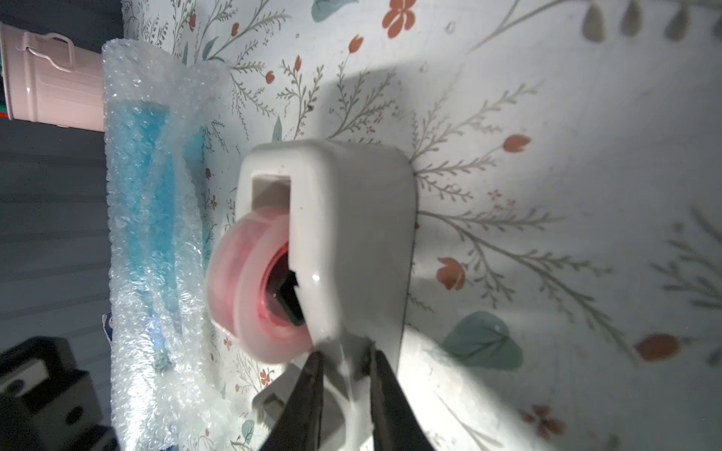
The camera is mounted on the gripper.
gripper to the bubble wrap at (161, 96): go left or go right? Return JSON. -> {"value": "left"}
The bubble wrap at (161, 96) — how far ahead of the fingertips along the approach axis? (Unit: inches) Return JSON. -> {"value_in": 6.1}
